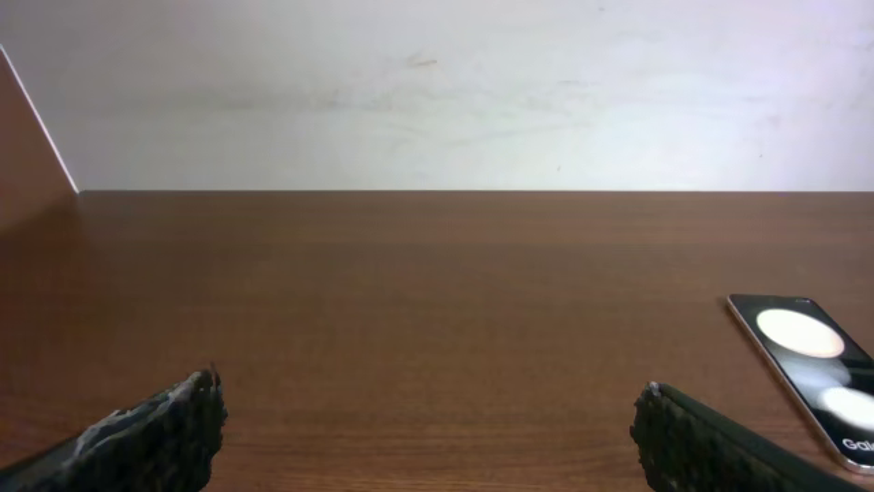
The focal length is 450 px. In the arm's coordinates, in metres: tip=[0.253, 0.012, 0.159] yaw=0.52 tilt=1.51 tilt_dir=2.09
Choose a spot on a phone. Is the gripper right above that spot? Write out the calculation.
Phone: pixel (821, 362)
Spot straight below the gripper: below the picture
Error right in the picture ≈ 0.279 m
Error up in the picture ≈ 0.174 m
Picture right, in the arm's axes = (cos(yaw), sin(yaw)) = (cos(0.52), sin(0.52)) = (0.868, 0.497)
Picture up, in the arm's axes = (-sin(yaw), cos(yaw)) = (-0.497, 0.868)
Move = error right × picture right + error up × picture up = 0.279 × (0.868, 0.497) + 0.174 × (-0.497, 0.868) = (0.156, 0.290) m
Goal = tip + move = (0.253, 0.012) + (0.156, 0.290) = (0.409, 0.302) m
Length of the move = √(0.156² + 0.290²) = 0.329 m
Lined up (within 0.02 m)? 0.329 ≥ 0.02, so no
